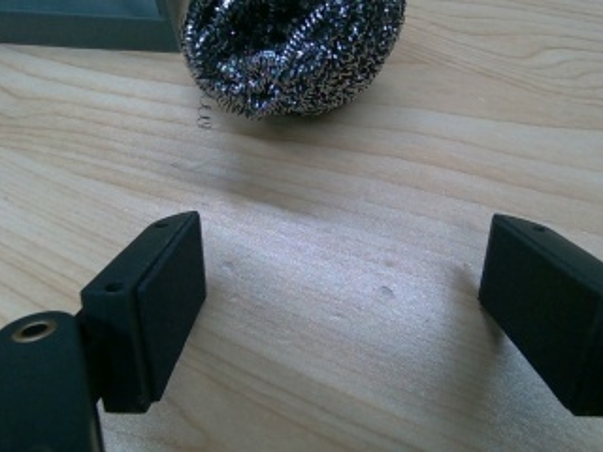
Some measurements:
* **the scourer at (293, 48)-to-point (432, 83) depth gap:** 1.9 in
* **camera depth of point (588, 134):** 5.1 in
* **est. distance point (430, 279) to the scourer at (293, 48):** 2.6 in
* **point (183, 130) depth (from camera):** 5.2 in
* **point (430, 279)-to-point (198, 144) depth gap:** 0.8 in
